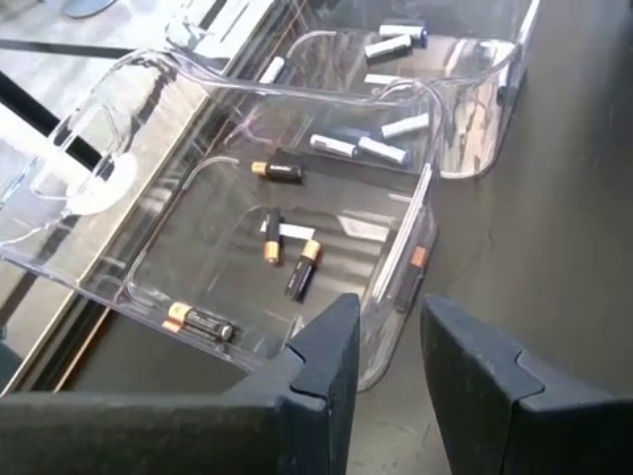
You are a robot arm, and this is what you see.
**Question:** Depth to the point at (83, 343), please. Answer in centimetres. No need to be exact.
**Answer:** The point at (83, 343) sits about 35 centimetres away.

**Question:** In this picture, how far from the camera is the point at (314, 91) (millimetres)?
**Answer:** Around 276 millimetres.

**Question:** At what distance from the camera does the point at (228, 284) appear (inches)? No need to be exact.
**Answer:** Around 13 inches.

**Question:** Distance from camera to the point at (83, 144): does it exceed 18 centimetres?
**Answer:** Yes.

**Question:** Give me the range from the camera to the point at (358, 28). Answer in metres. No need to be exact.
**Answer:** Roughly 0.42 metres from the viewpoint.

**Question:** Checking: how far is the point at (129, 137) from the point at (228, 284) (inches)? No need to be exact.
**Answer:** I get 6 inches.

